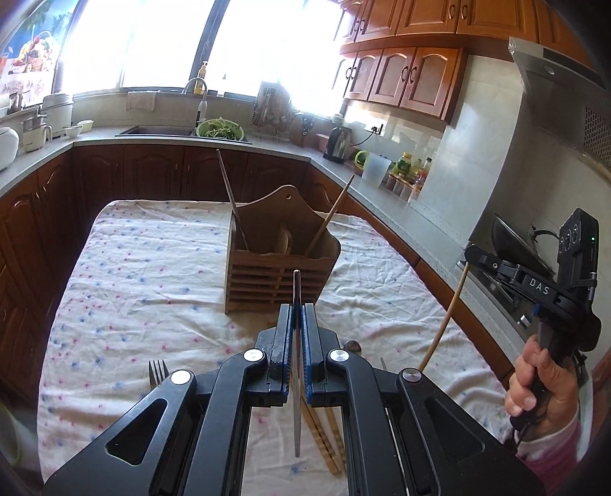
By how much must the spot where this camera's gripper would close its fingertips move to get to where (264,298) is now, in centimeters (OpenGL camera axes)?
(-4.3, -3.4, -20.2)

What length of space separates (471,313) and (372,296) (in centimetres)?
30.8

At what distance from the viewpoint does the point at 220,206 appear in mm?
565

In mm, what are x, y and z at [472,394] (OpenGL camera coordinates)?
(332, -268, -281)

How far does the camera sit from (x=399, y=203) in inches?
39.20

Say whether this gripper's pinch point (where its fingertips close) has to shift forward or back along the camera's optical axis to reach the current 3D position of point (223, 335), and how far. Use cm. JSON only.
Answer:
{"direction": "forward", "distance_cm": 16.6}

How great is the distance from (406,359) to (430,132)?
131.1 centimetres

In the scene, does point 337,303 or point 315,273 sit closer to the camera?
point 315,273

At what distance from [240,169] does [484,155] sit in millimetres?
1204

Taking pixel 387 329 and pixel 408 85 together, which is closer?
pixel 387 329

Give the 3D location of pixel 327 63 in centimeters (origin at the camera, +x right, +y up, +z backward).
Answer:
(28.2, 160.3, -153.5)

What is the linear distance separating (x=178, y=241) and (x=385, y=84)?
1.384m

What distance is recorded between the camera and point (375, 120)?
5.055 feet

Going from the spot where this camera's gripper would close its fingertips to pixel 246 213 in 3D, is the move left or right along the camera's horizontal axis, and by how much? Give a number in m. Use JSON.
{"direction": "left", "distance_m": 0.065}

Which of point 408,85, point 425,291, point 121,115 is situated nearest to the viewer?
point 425,291

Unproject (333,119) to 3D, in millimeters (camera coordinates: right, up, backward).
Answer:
(337, 1119, -1780)

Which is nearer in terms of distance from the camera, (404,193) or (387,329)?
(387,329)

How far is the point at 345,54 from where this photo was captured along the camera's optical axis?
1355 mm

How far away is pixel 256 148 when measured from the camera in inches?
46.63

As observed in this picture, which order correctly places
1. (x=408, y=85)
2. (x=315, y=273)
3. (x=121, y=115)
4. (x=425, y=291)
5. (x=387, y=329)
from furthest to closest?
(x=121, y=115)
(x=408, y=85)
(x=425, y=291)
(x=387, y=329)
(x=315, y=273)

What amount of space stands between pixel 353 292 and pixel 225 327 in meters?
0.265

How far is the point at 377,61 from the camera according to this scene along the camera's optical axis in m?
1.067

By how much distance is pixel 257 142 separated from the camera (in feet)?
4.268

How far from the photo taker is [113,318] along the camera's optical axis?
9.88 inches

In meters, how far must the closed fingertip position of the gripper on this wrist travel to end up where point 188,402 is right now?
0.084

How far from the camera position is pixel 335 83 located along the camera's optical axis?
1.513 m

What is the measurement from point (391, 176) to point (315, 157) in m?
0.483
